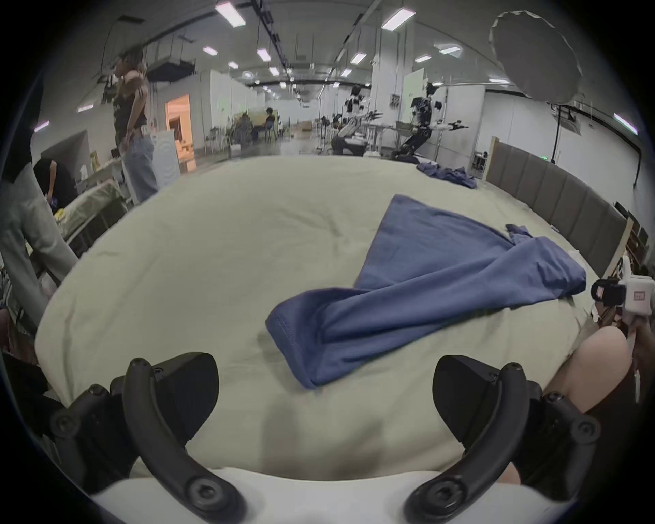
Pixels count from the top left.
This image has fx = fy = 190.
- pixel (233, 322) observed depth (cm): 16.8
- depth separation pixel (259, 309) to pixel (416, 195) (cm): 30.3
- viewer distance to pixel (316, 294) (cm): 17.0
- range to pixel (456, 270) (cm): 20.2
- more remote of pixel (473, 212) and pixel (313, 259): pixel (473, 212)
